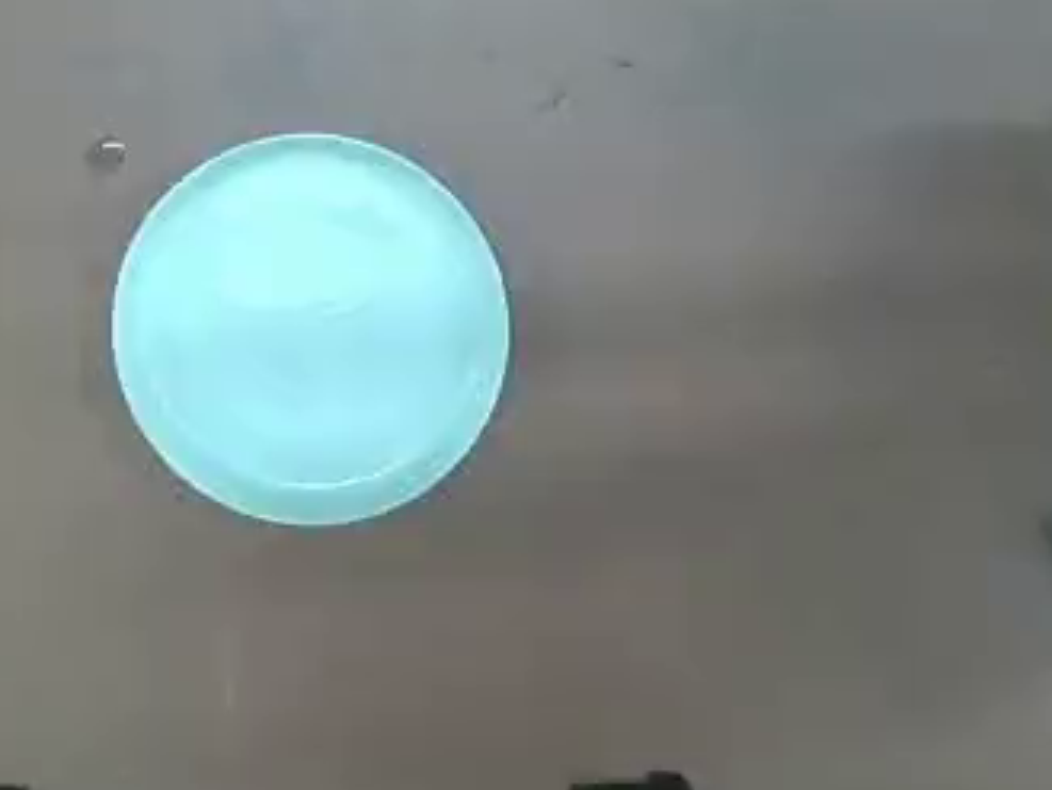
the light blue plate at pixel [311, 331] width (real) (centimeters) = 18.3
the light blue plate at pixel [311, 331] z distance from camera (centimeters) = 58.9
